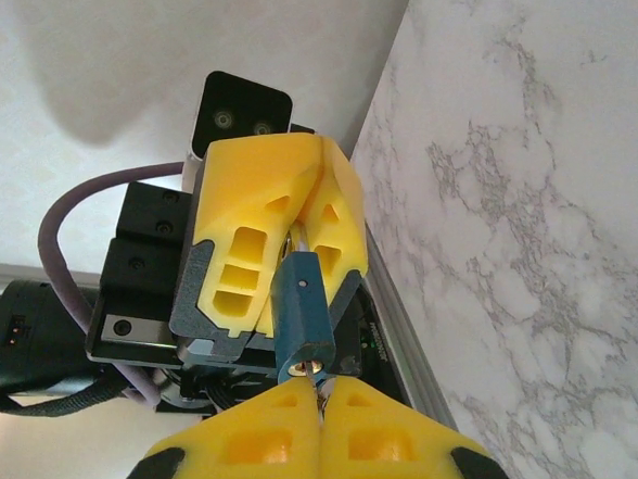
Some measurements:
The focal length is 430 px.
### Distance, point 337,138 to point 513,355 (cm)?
42.7 centimetres

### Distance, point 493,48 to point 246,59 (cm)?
31.3 centimetres

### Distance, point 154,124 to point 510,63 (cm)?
43.1 centimetres

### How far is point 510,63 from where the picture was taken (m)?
0.276 metres

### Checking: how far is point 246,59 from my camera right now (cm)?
51.3 centimetres

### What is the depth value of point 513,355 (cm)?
24.0 centimetres

